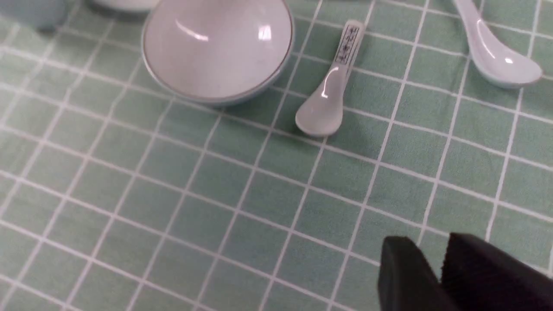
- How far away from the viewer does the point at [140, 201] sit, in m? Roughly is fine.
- 0.33 m.
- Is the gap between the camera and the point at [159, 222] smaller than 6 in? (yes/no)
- No.
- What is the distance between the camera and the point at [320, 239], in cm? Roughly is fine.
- 31 cm.
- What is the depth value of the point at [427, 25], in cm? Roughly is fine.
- 36 cm.
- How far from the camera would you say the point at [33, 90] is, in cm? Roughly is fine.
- 38 cm.
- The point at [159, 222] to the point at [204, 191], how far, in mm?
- 45 mm.
